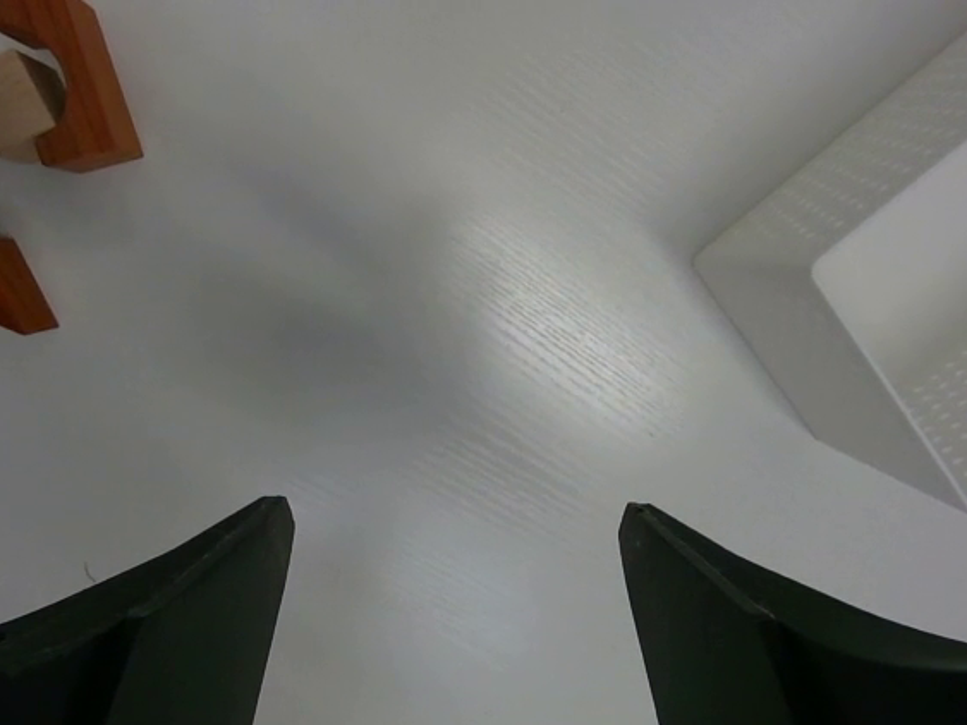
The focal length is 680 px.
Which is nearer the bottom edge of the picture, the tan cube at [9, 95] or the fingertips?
The fingertips.
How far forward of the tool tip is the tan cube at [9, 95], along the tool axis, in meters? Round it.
~0.18 meters.
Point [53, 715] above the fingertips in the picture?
No.
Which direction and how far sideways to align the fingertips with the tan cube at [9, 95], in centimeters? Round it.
Left 17 centimeters.
